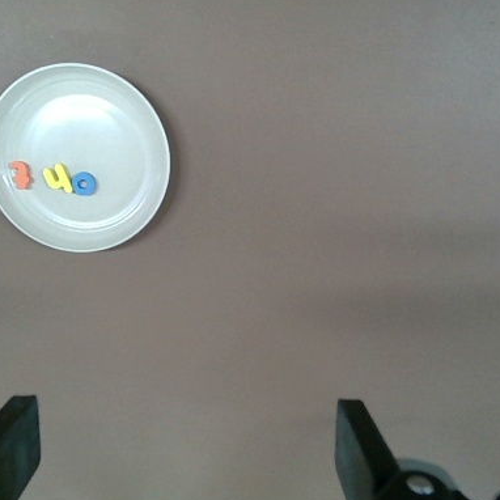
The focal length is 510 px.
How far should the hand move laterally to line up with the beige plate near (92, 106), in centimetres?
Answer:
12.8 centimetres left or so.
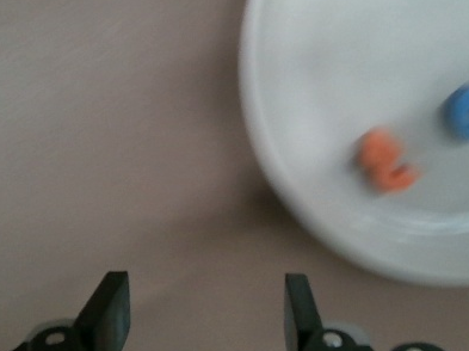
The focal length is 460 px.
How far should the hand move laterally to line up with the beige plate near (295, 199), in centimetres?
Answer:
3.5 centimetres right or so.
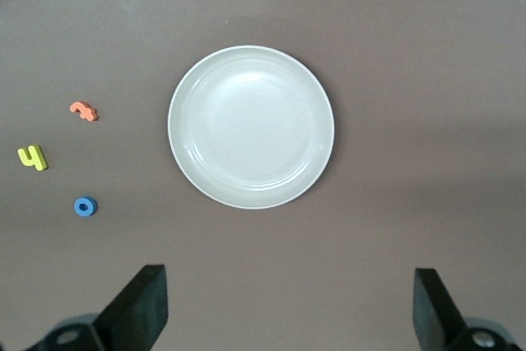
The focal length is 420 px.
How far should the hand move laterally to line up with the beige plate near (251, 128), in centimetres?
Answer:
7.4 centimetres left or so.
